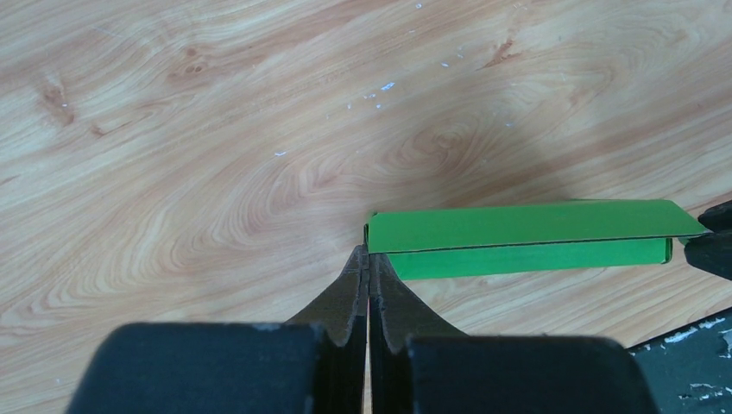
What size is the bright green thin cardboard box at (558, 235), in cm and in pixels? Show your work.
Physical size: about 12.3 cm
Endpoints: (369, 248), (702, 226)
Size in pixels = sqrt((702 - 369)^2 + (248 - 226)^2) = 334 px
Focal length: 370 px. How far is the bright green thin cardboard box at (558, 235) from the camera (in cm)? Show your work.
Distance = focal length * physical size / size in pixels = 370 * 12.3 / 334 = 13.6 cm
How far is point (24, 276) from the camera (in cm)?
23.7
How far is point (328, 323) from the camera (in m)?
0.076
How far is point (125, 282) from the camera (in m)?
0.236
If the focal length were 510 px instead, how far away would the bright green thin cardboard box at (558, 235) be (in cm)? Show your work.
Distance = focal length * physical size / size in pixels = 510 * 12.3 / 334 = 18.8 cm
